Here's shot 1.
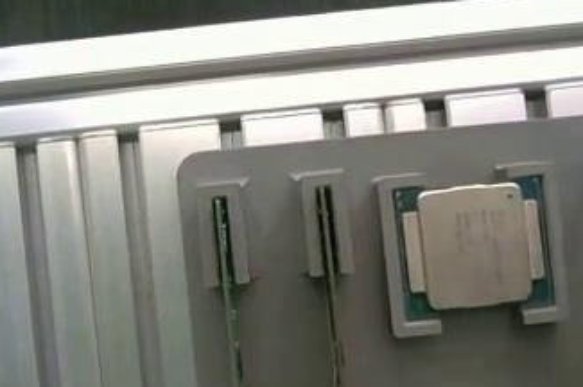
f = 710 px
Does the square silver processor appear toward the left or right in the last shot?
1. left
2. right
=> 2. right
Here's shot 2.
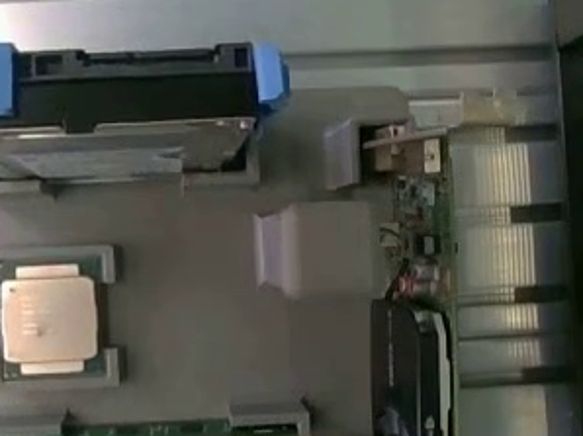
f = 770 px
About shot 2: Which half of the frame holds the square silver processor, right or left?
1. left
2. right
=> 1. left
